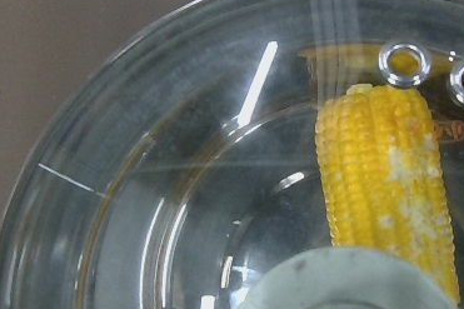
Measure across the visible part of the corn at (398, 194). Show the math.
Real size: about 4.9 cm
Endpoints: (327, 206), (443, 187)
Size in pixels = sqrt((443 - 327)^2 + (206 - 187)^2) = 118 px
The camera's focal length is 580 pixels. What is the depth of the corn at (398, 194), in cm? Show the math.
Depth = focal length * real size / size in pixels = 580 * 4.9 / 118 = 24.1 cm
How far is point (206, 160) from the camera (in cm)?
24.1
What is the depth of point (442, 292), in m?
0.16
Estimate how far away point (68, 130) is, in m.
0.20
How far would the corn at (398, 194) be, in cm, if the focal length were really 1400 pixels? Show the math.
Depth = focal length * real size / size in pixels = 1400 * 4.9 / 118 = 58.1 cm
